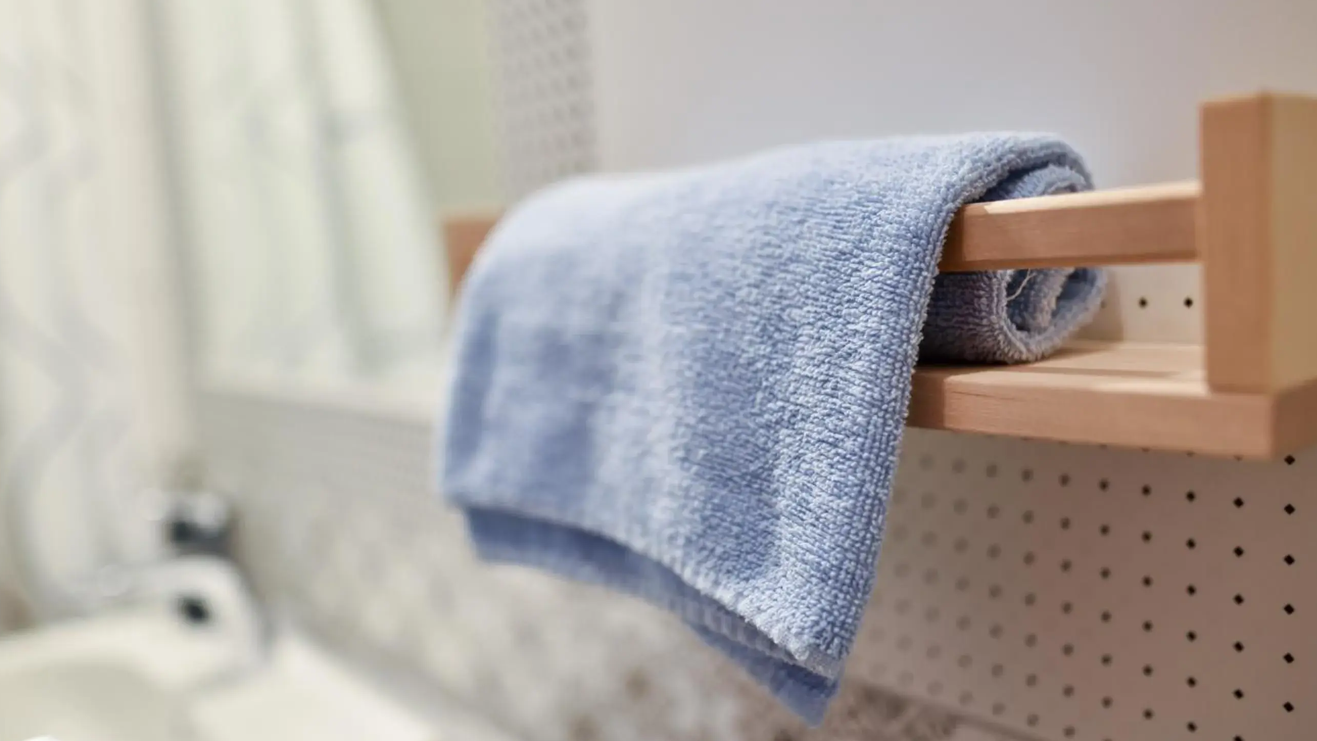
From this vantage point, how far off is the blue towel near column 735, row 379?
Answer: ~57 centimetres.
From this vantage point, how far off is the wooden shelf near column 1259, row 271?
Answer: ~41 centimetres.
From this vantage point, how far off is the wooden rack side post?
Answer: ~44 centimetres.
From this vantage point, how far off is the wooden rail bar near column 1015, row 230?
Answer: ~48 centimetres.
From this vantage point, how far off is the spot at column 572, row 441?
Answer: ~68 centimetres.
From this vantage point, how far off is the spot at column 1125, row 716?
Answer: ~61 centimetres.
